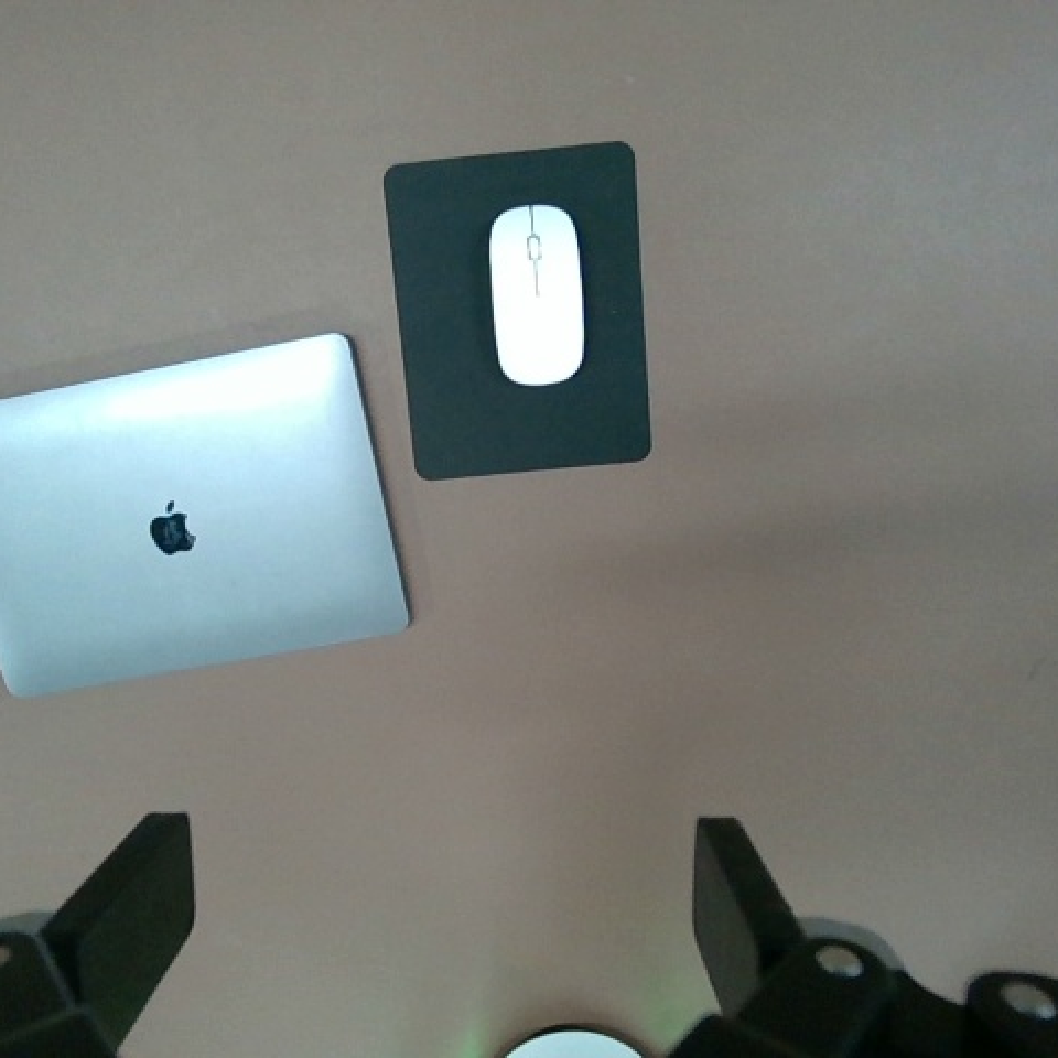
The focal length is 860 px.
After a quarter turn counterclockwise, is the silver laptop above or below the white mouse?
Below
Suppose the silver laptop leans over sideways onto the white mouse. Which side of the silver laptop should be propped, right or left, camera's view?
Right
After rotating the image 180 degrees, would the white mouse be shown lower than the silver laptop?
Yes
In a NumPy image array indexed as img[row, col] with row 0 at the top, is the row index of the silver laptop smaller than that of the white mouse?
No
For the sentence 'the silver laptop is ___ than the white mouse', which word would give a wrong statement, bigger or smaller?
Smaller
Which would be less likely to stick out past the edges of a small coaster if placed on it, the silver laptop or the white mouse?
The white mouse
